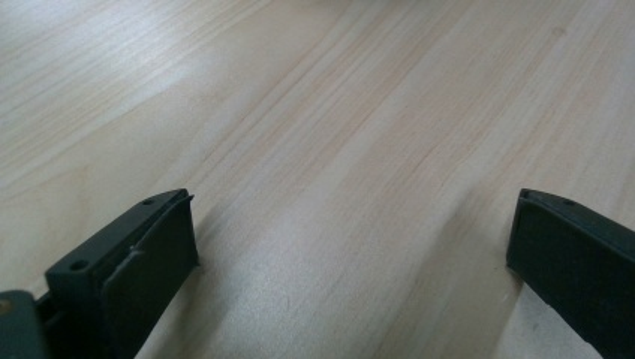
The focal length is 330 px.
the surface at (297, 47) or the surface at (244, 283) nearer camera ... the surface at (244, 283)
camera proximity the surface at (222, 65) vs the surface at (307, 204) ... the surface at (307, 204)
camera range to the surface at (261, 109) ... 12.5 cm
